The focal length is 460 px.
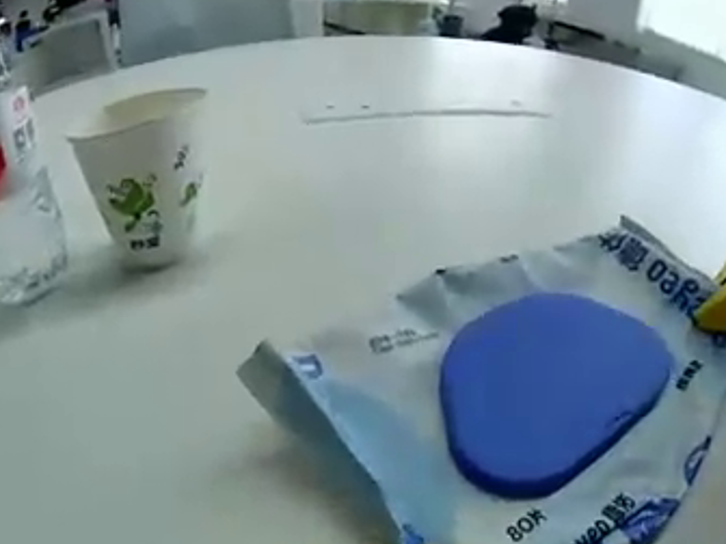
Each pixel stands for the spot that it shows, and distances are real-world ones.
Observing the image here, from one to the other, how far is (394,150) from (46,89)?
7.720 feet

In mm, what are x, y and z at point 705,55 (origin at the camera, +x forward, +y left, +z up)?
(1757, -1773, 1299)

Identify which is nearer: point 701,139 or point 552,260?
point 552,260

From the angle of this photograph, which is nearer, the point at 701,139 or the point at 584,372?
the point at 584,372

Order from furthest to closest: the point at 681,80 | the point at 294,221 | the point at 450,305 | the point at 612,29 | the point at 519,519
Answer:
1. the point at 612,29
2. the point at 681,80
3. the point at 294,221
4. the point at 450,305
5. the point at 519,519

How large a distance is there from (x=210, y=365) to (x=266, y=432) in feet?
0.136

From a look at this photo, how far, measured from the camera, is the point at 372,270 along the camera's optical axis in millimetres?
229

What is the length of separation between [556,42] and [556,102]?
245.2cm

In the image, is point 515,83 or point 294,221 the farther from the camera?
point 515,83

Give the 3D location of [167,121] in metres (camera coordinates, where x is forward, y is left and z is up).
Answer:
(0.189, 0.089, 0.072)

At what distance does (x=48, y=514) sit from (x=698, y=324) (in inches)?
11.26

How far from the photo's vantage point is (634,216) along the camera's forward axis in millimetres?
304

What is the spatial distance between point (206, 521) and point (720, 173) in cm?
64.9

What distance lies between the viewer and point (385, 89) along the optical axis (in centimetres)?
51.9

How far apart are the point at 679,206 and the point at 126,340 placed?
42.6 centimetres

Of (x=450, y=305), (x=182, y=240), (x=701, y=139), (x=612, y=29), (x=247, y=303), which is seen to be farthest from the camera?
(x=612, y=29)

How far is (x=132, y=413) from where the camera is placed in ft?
0.513

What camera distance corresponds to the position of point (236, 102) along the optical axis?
1.573 feet

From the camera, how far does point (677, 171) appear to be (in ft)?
1.362

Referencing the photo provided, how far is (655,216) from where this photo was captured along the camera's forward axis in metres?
0.310

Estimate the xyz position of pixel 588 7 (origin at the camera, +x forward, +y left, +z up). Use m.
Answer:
(2.420, -1.426, 1.854)

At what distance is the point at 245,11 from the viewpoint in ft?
3.394

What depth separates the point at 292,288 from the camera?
0.216 meters
